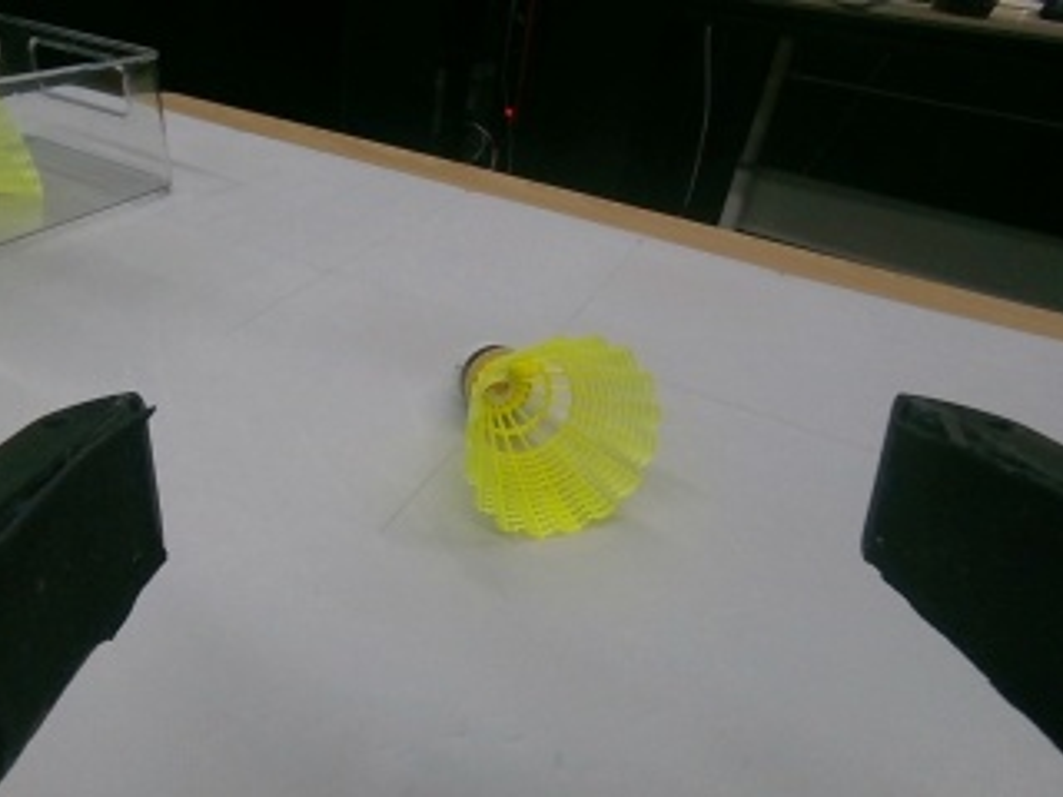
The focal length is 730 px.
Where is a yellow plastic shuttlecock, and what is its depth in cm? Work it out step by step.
Position in the image: (563, 393)
Edges: (558, 340), (566, 532)
Size in the image = √((566 - 558)² + (532 - 340)²) = 192 px
True size ≈ 6.1 cm
Depth = focal length × true size / size in the image = 730 × 6.1 / 192 = 23.2 cm
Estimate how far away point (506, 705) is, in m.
0.18
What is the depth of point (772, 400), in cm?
30.0
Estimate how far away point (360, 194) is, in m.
0.45
